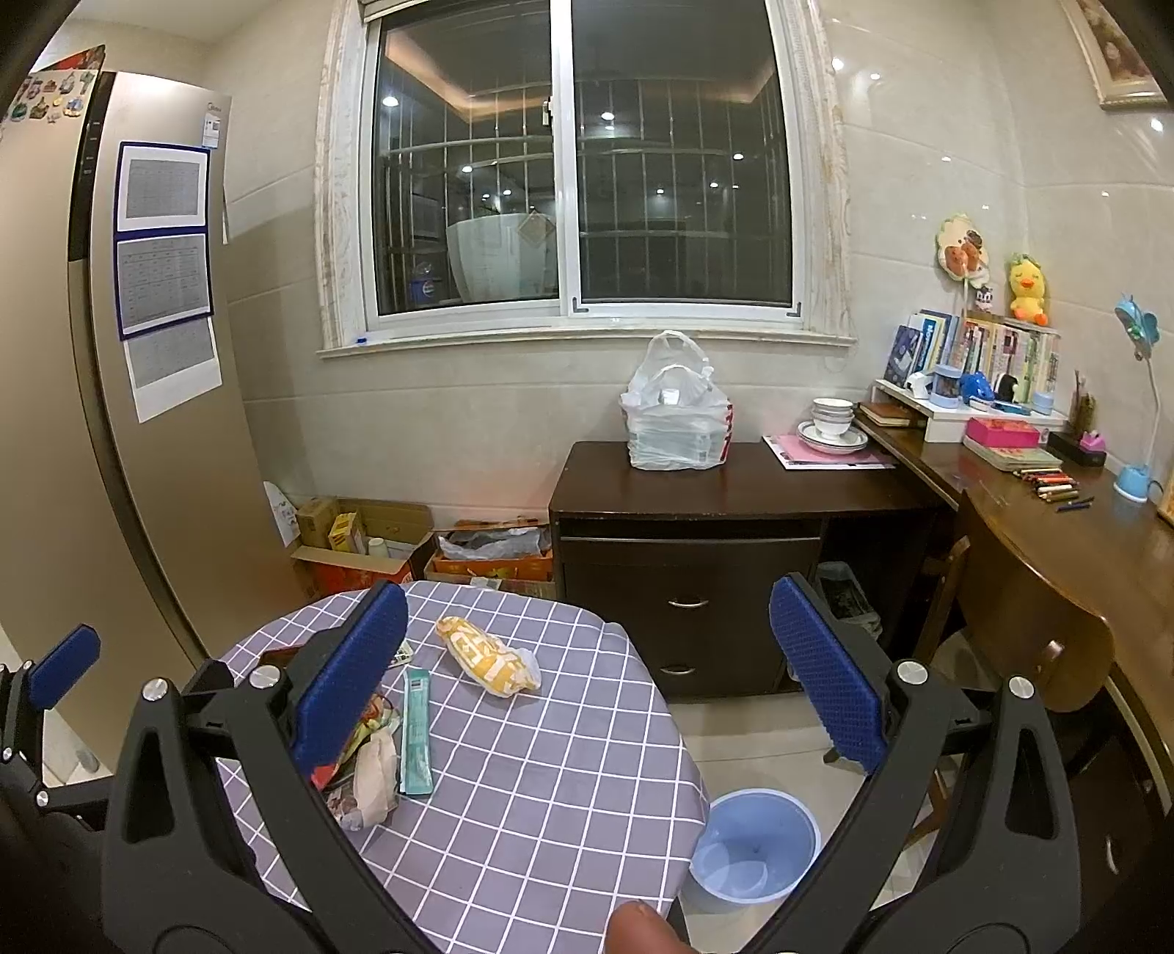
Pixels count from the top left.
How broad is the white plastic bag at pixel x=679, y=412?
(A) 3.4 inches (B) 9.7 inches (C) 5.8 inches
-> B
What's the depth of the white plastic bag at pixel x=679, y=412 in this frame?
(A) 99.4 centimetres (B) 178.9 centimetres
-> A
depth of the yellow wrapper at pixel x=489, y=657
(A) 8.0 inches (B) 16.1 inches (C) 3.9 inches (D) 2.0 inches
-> B
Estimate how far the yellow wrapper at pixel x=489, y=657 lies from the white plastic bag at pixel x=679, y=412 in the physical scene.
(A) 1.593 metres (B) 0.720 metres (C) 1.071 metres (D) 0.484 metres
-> B
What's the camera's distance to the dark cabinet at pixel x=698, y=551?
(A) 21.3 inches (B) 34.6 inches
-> B
